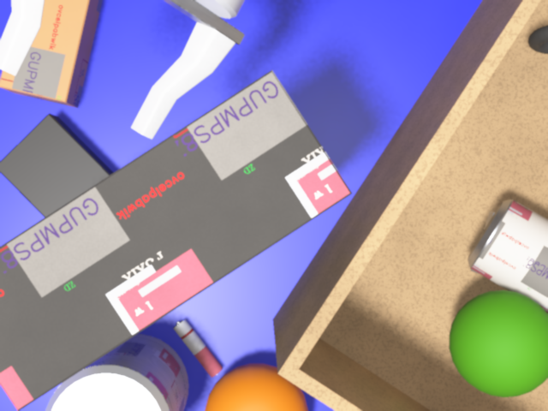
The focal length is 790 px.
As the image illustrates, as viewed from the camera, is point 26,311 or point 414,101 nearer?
point 26,311

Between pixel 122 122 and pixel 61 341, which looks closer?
pixel 61 341

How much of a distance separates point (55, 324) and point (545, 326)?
29.8cm

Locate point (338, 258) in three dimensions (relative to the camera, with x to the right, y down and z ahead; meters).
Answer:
(0.036, 0.029, 0.437)

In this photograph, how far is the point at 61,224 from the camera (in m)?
0.322

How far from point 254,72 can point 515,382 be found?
26.7cm

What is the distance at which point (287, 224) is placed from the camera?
32.4cm

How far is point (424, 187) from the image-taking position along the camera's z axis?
1.821ft

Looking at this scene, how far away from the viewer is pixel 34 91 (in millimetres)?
518

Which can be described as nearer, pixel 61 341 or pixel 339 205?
pixel 61 341

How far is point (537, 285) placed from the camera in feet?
1.624

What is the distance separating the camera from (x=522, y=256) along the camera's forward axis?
0.494 metres

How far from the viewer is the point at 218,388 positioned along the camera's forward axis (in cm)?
51.4

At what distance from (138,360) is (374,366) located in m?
0.174

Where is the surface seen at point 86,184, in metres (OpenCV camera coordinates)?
(-0.125, -0.014, 0.529)

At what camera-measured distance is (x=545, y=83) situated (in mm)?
556

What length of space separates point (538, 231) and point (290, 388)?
187 mm
